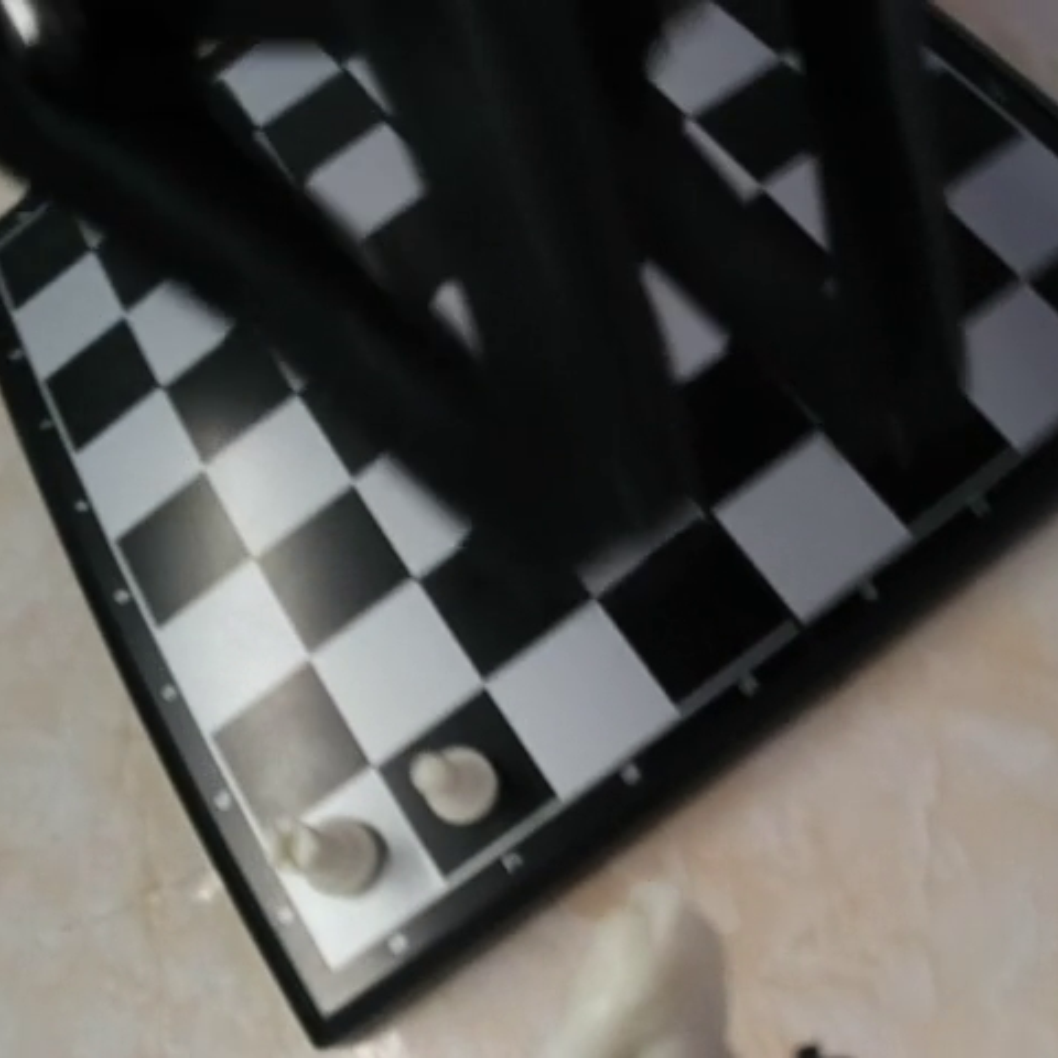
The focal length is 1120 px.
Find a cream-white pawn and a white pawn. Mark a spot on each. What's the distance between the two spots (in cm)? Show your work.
Cream-white pawn: pixel (338, 854), depth ≈ 23.0 cm
White pawn: pixel (459, 787), depth ≈ 23.5 cm
Offset across the image ≈ 2.9 cm
Depth offset = 23.5 - 23.0 = 0.5 cm
Straight-line distance = √(offset across the image² + depth offset²) = √(2.9² + 0.5²) = 2.9 cm
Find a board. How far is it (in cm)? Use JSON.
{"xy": [309, 627], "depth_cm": 26.1}
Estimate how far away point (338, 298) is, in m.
0.083
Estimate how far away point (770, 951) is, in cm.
23.6
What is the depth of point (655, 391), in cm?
7.3
